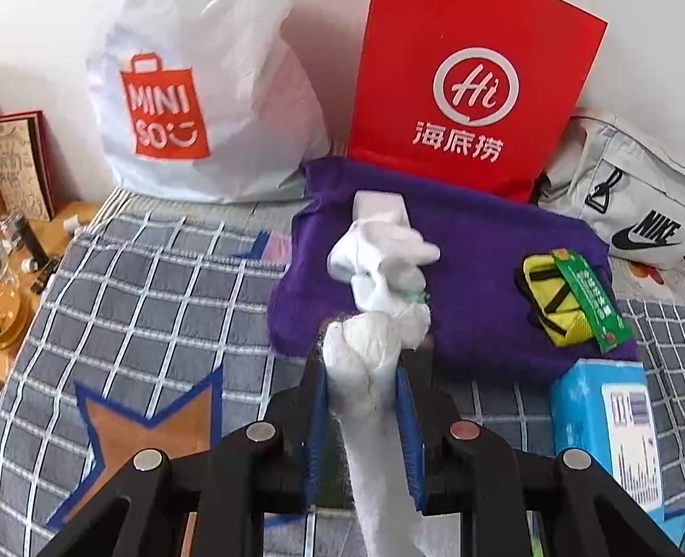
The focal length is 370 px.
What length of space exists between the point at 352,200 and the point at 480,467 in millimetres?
329

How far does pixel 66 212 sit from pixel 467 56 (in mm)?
719

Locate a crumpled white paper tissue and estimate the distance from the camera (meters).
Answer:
(371,425), 0.107 meters

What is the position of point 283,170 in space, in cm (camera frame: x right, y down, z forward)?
(-5.9, -10.6, 35.5)

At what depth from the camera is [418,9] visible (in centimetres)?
25.6

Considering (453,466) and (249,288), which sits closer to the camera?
(453,466)

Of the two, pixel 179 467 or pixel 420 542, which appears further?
pixel 420 542

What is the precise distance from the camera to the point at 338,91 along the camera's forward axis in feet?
1.371

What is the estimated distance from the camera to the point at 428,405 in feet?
0.275

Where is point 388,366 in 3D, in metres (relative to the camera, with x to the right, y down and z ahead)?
(0.013, 0.026, 0.107)

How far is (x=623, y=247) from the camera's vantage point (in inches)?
15.78

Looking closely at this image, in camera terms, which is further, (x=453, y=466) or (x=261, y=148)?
(x=261, y=148)

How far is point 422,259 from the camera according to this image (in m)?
0.309

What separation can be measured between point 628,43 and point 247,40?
48.7 cm

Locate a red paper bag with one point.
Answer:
[468, 87]

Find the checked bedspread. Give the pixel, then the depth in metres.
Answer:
[154,281], 0.314 metres

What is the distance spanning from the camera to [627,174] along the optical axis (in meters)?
0.346

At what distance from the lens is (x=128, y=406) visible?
0.240m

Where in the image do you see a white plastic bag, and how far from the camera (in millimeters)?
(196,45), 217 millimeters

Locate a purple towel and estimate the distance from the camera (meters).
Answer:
[473, 251], 0.383 meters

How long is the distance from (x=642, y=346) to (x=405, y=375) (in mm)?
416

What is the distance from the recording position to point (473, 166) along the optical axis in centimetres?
37.8
